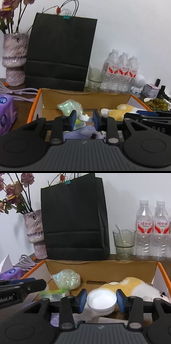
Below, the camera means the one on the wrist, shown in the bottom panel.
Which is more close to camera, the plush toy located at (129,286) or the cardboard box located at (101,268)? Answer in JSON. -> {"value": "plush toy"}
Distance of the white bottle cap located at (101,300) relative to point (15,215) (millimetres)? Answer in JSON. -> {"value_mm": 876}
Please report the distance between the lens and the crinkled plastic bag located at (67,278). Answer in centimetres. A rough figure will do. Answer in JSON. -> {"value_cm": 29}
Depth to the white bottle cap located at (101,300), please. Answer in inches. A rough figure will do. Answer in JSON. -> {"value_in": 5}
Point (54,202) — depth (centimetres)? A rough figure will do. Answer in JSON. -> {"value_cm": 40}
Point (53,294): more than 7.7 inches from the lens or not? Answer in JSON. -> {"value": true}
